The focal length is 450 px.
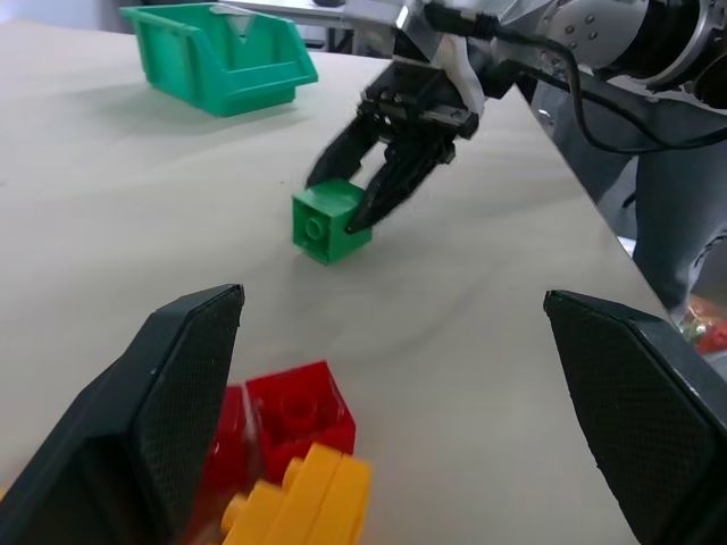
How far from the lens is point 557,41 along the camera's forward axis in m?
0.277

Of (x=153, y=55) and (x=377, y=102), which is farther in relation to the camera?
(x=153, y=55)

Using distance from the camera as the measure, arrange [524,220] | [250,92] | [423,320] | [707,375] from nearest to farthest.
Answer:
[707,375] < [423,320] < [524,220] < [250,92]

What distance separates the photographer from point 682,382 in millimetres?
64

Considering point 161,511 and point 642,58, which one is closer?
point 161,511

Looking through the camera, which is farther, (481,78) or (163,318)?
(481,78)

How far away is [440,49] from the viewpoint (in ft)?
0.826

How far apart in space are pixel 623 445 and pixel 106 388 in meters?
0.081

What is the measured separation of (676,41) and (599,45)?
0.050 metres

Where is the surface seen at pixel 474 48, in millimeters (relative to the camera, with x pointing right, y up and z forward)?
(68, 140, 274)

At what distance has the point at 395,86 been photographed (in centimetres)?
26.6

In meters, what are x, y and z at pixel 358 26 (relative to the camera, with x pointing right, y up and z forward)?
(-0.003, 0.133, 0.238)

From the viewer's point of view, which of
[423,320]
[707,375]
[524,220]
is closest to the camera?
[707,375]

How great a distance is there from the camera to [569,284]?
27.1 cm

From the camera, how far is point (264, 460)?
147mm

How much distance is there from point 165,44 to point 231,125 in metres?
0.122

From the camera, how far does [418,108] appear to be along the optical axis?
0.257 m

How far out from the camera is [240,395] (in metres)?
0.163

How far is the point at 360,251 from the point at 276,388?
128 millimetres

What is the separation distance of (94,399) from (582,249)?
0.311 meters

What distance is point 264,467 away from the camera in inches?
5.84

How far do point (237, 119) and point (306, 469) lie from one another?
397mm

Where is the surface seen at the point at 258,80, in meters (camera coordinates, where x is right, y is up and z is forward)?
(-0.108, 0.200, 0.458)
